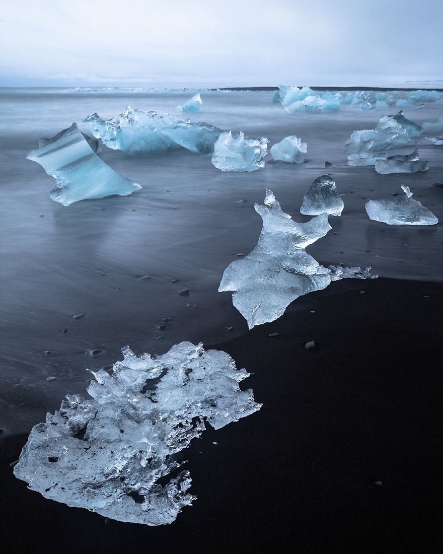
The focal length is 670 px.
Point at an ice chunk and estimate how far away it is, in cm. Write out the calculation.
Pixel: (135, 433)
Edge pixels: (39, 492), (244, 370)
Apparent span = sqrt((244 - 39)^2 + (492 - 370)^2) = 239 px
Actual span: about 70.0 cm
Distance = focal length * actual span / apparent span = 670 * 70.0 / 239 = 196.2 cm
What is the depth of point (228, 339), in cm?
244.8
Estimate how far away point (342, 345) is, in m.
2.364
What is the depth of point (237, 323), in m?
2.569
